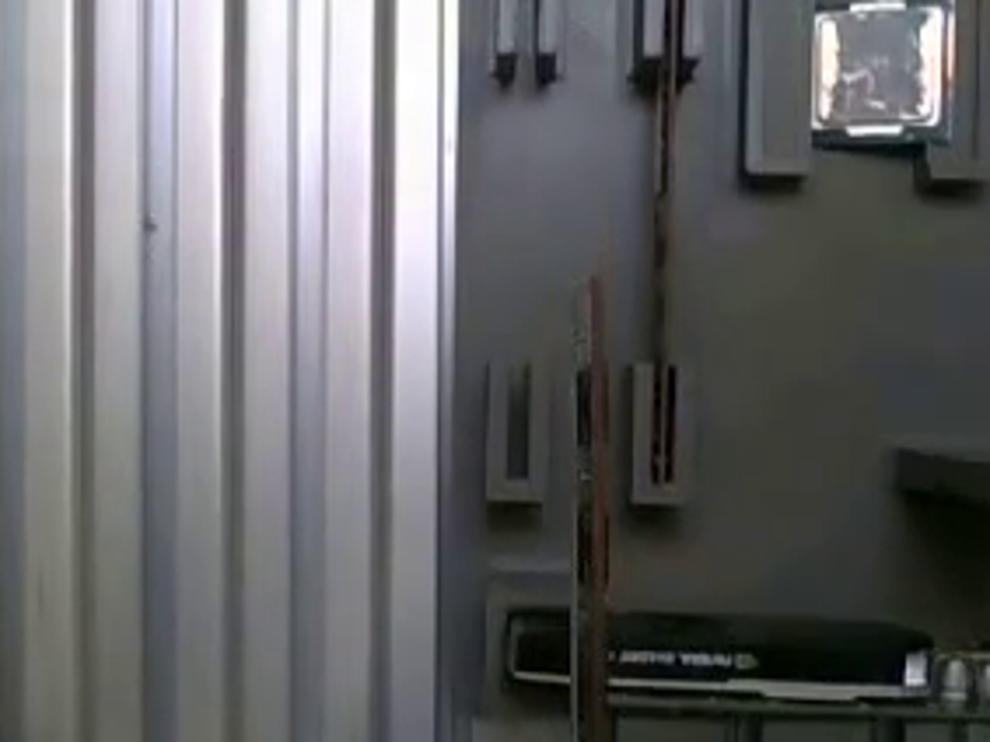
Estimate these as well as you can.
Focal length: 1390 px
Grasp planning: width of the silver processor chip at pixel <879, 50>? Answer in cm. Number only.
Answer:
3.5
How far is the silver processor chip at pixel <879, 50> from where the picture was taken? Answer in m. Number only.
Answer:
0.349
